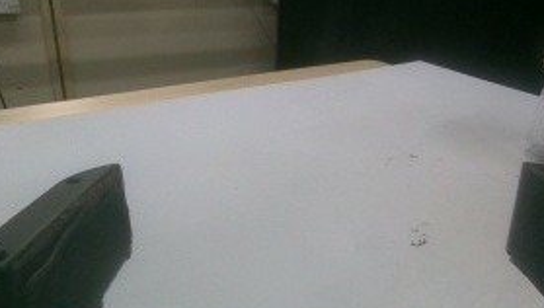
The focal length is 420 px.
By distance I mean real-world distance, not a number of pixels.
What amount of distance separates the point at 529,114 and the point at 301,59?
1.28 meters

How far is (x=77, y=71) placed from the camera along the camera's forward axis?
1463mm

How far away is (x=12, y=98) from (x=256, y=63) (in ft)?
3.17

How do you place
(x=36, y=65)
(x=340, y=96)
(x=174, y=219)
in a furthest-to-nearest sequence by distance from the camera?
1. (x=36, y=65)
2. (x=340, y=96)
3. (x=174, y=219)

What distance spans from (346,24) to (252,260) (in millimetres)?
1363

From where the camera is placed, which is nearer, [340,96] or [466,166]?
[466,166]

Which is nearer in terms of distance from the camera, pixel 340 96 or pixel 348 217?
pixel 348 217

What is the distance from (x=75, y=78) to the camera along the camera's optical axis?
4.823 ft

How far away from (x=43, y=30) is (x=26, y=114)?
104.4cm

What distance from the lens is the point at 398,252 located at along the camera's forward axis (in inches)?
10.10

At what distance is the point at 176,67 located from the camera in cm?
168.5

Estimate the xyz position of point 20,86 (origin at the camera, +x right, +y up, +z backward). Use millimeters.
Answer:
(-800, 214, -1349)

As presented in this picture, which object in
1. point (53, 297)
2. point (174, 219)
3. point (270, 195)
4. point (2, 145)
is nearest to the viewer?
point (53, 297)

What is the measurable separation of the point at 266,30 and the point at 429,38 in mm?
928

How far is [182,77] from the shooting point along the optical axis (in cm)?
171.8

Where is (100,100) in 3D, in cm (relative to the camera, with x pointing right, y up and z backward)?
(-20.1, 6.3, -49.7)

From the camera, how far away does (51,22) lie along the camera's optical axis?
1.33m

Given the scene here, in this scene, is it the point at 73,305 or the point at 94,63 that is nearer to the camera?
the point at 73,305

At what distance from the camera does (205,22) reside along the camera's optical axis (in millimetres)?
1672

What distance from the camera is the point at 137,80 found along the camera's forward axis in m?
1.61

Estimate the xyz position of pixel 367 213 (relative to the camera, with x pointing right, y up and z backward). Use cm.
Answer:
(6.6, -4.1, -29.4)

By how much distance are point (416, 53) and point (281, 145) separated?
2.896 feet

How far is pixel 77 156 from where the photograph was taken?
1.110ft
